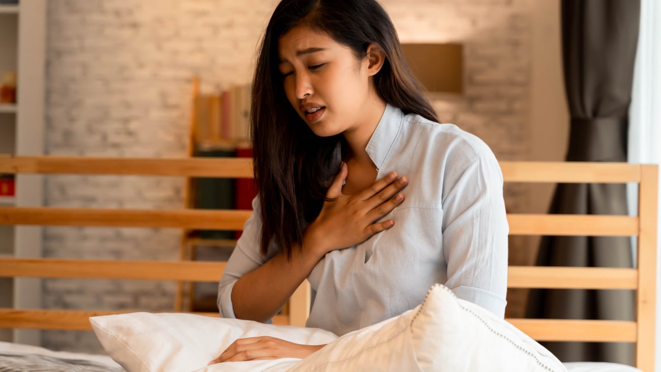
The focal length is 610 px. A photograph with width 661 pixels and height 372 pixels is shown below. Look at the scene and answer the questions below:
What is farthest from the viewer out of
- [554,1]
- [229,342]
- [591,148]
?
[554,1]

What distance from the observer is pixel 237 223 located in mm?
1999

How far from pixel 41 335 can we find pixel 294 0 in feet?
10.9

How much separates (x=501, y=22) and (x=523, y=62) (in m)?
0.28

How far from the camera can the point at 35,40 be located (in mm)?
3572

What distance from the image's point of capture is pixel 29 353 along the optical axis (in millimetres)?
1217

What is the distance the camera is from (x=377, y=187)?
1255 mm

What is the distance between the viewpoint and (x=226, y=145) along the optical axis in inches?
144

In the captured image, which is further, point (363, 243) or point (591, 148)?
point (591, 148)

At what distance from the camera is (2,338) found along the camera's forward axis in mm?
3471

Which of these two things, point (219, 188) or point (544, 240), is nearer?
point (544, 240)

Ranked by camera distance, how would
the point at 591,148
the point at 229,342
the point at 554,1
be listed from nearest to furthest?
the point at 229,342
the point at 591,148
the point at 554,1

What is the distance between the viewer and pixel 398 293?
1172 mm

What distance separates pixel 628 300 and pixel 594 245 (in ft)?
0.77

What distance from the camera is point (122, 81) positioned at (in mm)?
3809

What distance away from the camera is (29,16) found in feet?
11.5

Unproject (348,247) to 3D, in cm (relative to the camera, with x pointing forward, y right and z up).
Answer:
(128, 4, -13)

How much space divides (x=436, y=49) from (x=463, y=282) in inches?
95.8

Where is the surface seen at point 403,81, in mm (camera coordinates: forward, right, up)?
(1314, 156, 225)

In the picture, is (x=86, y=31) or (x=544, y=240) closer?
(x=544, y=240)

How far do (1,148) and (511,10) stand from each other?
3151 mm

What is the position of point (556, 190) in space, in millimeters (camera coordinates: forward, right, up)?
(2617, 961, -21)

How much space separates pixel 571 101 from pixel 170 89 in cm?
237
